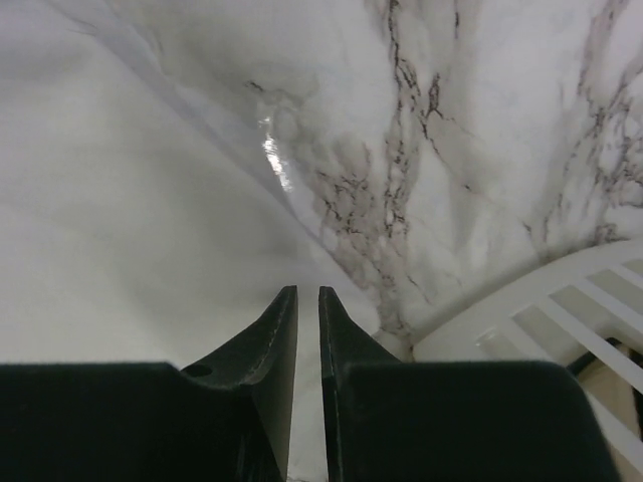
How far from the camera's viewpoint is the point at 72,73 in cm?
11.4

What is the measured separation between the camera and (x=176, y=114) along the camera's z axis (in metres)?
0.13

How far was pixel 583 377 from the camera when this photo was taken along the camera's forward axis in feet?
0.57

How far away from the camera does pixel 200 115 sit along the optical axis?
0.13m

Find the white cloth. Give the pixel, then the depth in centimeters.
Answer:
[121,201], 13.8 centimeters

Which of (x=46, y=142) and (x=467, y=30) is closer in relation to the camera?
(x=46, y=142)

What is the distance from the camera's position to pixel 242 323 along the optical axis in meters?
0.18

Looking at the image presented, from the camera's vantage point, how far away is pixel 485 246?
0.20 m

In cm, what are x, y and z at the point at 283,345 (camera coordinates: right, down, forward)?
(-1.0, 2.6, 10.1)

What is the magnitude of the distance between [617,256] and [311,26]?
0.19m

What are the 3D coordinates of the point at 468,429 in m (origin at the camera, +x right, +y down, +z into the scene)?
(0.011, 0.015, 0.031)

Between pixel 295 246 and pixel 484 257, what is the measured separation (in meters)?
0.11

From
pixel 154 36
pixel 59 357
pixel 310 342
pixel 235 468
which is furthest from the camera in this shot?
pixel 310 342

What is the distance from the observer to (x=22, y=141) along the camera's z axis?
11.9 cm

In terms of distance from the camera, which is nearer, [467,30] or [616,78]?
[467,30]

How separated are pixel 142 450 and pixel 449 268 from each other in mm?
191

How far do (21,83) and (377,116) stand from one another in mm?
113

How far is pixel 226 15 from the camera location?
118 millimetres
